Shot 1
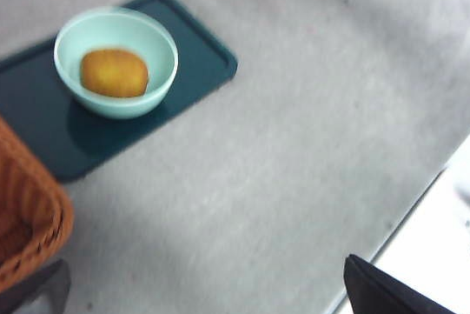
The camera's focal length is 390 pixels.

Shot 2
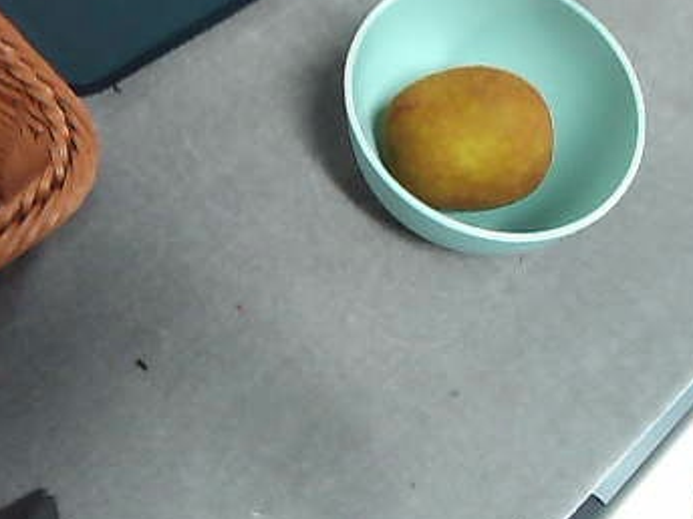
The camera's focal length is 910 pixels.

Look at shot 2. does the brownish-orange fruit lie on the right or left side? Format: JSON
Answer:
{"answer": "right"}
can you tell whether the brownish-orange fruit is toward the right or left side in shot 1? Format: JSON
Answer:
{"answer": "left"}
